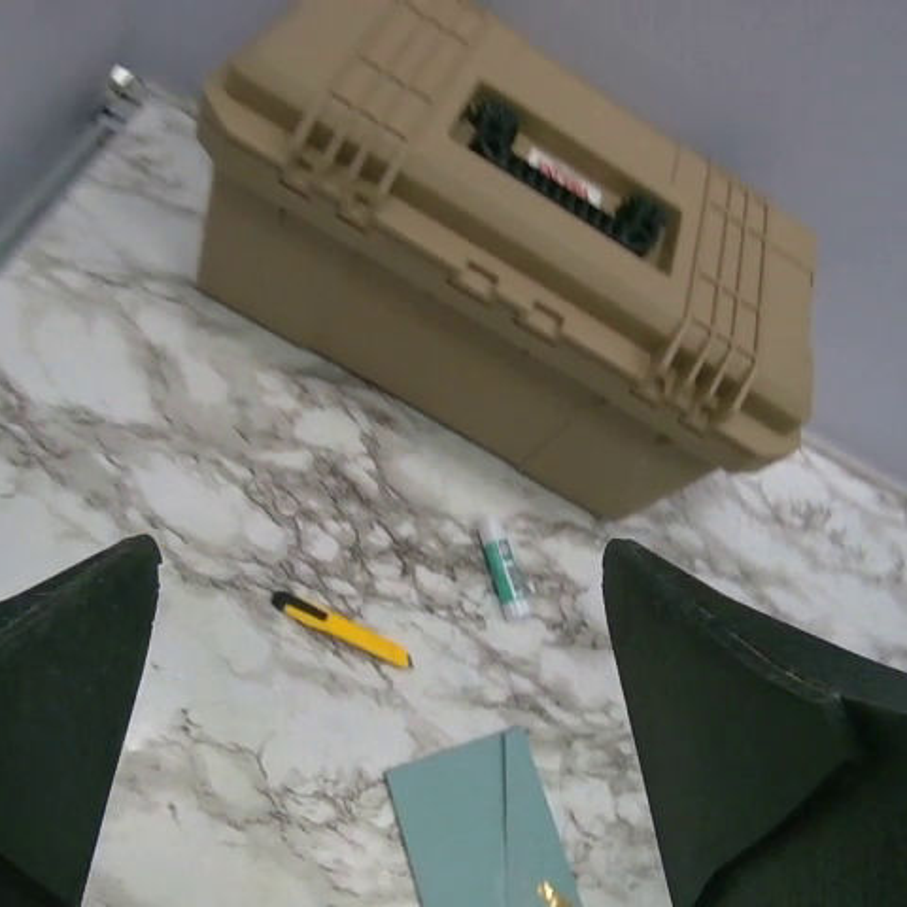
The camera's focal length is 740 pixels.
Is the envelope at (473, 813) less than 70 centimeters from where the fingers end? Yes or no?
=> Yes.
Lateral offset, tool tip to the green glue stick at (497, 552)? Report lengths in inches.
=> That's 2.8 inches right.
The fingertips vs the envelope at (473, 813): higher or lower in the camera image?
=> In the camera image, the fingertips appear higher than the envelope at (473, 813).
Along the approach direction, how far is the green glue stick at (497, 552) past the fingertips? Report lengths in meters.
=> The green glue stick at (497, 552): 0.236 meters.
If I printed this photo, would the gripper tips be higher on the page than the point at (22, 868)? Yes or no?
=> Yes.
